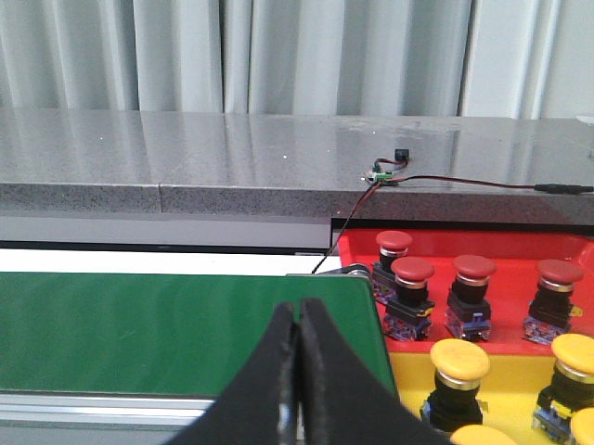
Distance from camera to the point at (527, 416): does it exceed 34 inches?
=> no
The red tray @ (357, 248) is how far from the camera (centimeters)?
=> 60.7 centimeters
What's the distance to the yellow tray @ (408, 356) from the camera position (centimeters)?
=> 37.6 centimeters
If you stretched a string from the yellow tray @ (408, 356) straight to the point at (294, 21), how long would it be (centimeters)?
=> 94.7 centimeters
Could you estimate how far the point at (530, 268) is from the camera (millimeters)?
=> 582 millimeters
